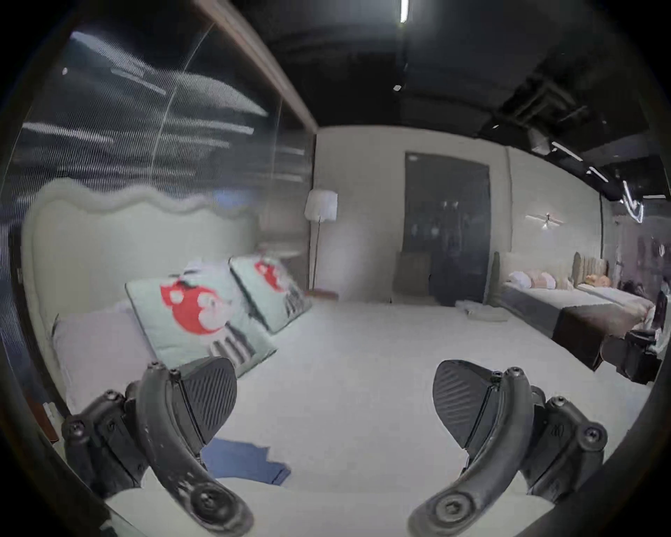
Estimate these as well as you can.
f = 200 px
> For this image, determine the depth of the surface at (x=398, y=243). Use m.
2.778 m.
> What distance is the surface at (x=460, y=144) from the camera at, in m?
2.366 m.
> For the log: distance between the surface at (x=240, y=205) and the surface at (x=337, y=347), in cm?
116.5 cm.
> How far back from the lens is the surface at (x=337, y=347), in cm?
76.9 cm.
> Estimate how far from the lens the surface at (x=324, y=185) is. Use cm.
285.2 cm.
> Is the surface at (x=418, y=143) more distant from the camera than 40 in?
Yes.
